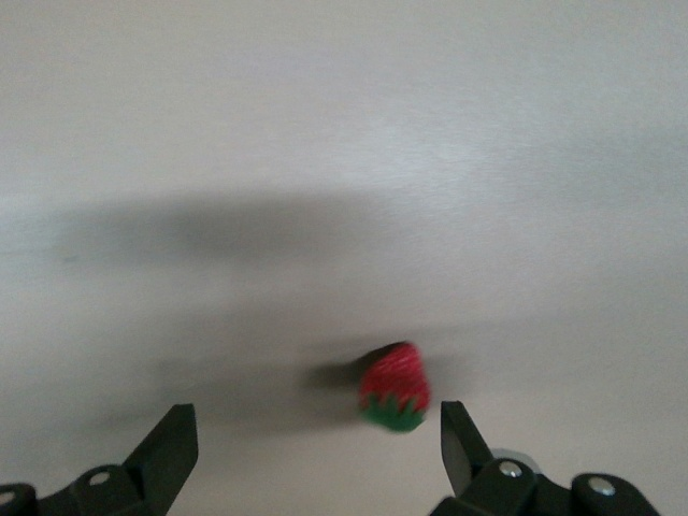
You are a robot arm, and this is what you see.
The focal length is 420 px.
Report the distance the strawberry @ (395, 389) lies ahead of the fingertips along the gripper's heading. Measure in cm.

1.3 centimeters.

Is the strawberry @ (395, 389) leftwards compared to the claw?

No.

